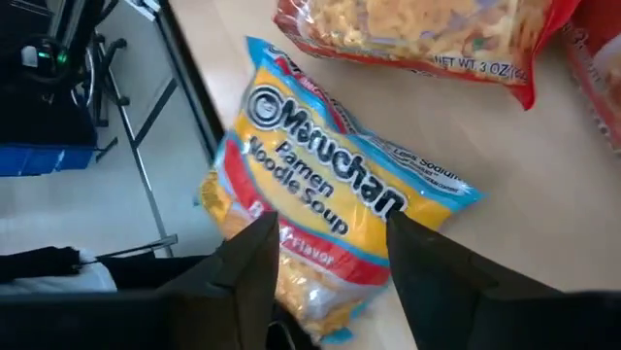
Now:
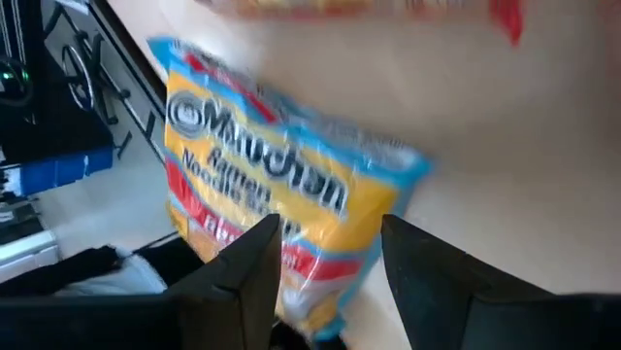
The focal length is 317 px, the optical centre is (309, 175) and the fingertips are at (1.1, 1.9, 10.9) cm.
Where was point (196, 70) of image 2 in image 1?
[285, 73]
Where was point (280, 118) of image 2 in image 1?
[349, 132]
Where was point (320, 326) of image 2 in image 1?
[329, 332]
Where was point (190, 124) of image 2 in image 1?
[265, 116]
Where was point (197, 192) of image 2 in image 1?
[254, 177]
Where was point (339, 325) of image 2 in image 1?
[345, 335]
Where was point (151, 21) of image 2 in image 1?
[212, 40]
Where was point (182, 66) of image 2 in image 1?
[273, 66]
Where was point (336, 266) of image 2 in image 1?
[369, 273]
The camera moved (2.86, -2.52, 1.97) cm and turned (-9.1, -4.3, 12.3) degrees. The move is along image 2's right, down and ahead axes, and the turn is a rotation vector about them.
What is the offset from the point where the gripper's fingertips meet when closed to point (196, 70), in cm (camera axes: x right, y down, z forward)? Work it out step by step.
Same point in image 1: (285, 73)
Lens distortion: small
Without the rotation = (285, 73) rotated by (9.1, 4.3, -12.3) degrees = (280, 21)
Disparity in x = 280 - 196 = 84 px
Pixels from centre = 280 - 309 = -29 px
Depth = (focal length * move right - pixels from centre * move ahead) / disparity = (317 * 2.86 - (-29) * 1.97) / 84 = (906.62 - (-57.13)) / 84 = 963.75 / 84 = 11.5 cm
Right of the camera = (x - centre x) * depth / focal length = (196 - 309) * 11.5 / 317 = -4.1 cm
Down from the camera = (y - centre y) * depth / focal length = (70 - 175) * 11.5 / 317 = -3.8 cm
Offset = (right, down, depth) - fingertips = (-4.1, -3.8, 11.5) - (1.1, 1.9, 10.9) = (-5.2, -5.7, 0.6) cm
Would the fingertips close on that exact spot? no
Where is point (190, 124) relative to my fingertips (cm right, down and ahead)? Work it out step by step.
Same point in image 1: (265, 116)
Lens distortion: small
Without the rotation = (265, 116) rotated by (9.1, 4.3, -12.3) degrees = (270, 72)
Disparity in x = 270 - 190 = 80 px
Pixels from centre = 270 - 309 = -39 px
Depth = (focal length * move right - pixels from centre * move ahead) / disparity = (317 * 2.86 - (-39) * 1.97) / 80 = (906.62 - (-76.83)) / 80 = 983.45 / 80 = 12.3 cm
Right of the camera = (x - centre x) * depth / focal length = (190 - 309) * 12.3 / 317 = -4.6 cm
Down from the camera = (y - centre y) * depth / focal length = (124 - 175) * 12.3 / 317 = -2.0 cm
Offset = (right, down, depth) - fingertips = (-4.6, -2.0, 12.3) - (1.1, 1.9, 10.9) = (-5.7, -3.9, 1.4) cm
Would the fingertips close on that exact spot? no
